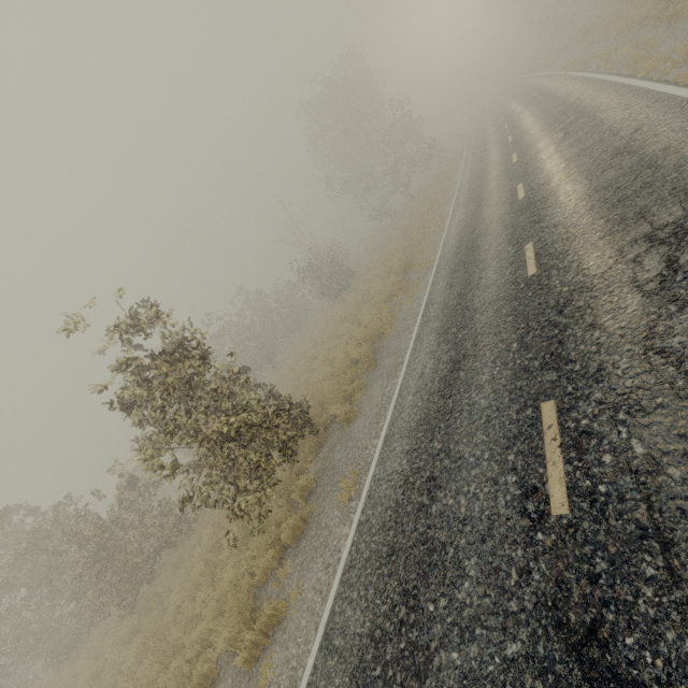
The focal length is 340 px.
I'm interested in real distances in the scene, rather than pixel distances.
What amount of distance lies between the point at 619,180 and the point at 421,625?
8.48 metres

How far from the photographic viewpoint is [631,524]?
2.90m

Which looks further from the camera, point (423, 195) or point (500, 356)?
point (423, 195)

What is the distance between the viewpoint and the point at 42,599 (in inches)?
584

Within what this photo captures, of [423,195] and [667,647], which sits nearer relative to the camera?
[667,647]

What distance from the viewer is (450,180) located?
26.4 m

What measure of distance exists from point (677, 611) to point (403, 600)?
2.68 m

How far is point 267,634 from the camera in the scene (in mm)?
6105

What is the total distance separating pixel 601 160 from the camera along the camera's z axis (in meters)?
8.12

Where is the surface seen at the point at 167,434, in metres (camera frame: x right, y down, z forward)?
(-2.92, 1.50, 5.68)

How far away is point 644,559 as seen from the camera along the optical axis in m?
2.68

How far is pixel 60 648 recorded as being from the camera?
14688 mm

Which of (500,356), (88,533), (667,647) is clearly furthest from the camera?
(88,533)

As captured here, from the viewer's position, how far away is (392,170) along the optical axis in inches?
1268

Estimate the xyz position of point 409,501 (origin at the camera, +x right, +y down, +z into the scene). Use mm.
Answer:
(996, 2412, 5270)

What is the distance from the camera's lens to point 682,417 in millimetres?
3152

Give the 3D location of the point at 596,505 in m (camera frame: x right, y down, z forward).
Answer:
(2.34, 1.50, 3.19)

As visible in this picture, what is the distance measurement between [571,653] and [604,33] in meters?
28.6

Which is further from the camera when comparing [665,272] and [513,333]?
[513,333]

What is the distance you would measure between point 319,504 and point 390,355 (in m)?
4.92

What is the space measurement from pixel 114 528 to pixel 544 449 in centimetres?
1602

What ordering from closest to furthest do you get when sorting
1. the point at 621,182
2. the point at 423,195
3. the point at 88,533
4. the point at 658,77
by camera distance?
the point at 621,182, the point at 658,77, the point at 88,533, the point at 423,195
